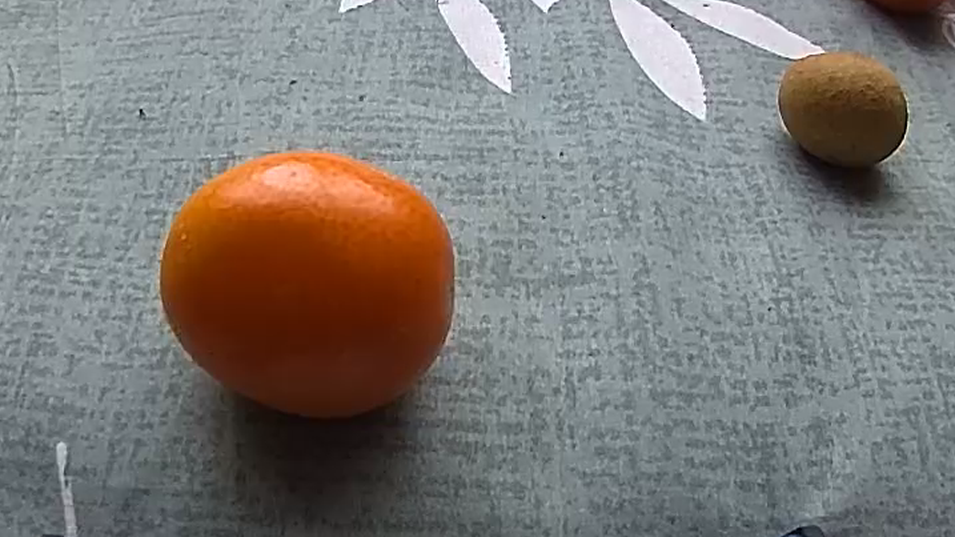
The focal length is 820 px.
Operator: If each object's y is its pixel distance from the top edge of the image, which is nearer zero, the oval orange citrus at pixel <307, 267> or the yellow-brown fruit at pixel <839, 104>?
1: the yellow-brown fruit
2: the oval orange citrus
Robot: 1
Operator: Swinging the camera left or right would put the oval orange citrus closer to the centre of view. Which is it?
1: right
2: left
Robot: 2
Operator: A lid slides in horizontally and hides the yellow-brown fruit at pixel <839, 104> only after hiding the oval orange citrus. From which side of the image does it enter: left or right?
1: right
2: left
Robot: 2
